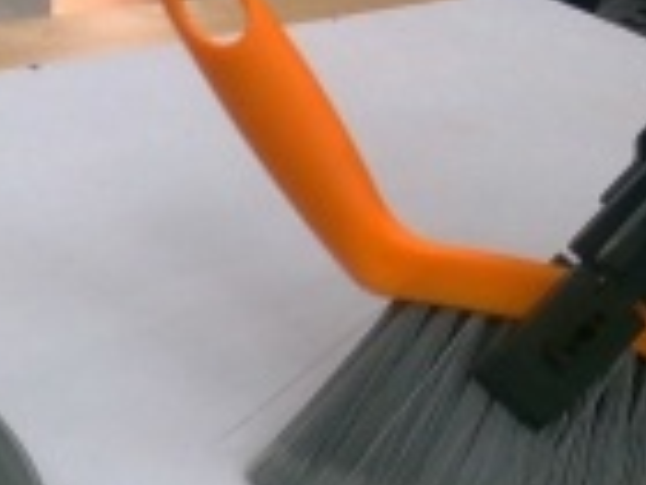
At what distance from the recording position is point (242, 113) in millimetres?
266

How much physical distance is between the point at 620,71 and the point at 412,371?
15.83 inches

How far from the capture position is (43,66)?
47.1 centimetres

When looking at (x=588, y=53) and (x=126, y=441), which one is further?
(x=588, y=53)

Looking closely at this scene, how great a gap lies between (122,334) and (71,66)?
0.212 m

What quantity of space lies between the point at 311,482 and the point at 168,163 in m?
0.189

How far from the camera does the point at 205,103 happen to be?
0.468m

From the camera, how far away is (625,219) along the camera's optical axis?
0.899ft

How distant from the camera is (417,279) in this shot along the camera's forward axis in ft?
0.855

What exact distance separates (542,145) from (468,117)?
1.56 inches

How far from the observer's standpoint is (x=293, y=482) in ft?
0.842

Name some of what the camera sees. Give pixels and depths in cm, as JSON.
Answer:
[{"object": "orange brush", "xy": [422, 270], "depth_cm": 26.0}]

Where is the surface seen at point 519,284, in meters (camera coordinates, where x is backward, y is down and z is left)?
(-0.260, 0.011, -0.051)

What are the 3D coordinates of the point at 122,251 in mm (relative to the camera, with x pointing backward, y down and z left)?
(-346, 4, 69)

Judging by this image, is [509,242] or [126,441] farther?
[509,242]

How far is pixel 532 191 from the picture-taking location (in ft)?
1.457

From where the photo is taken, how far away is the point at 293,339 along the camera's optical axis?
12.52 inches
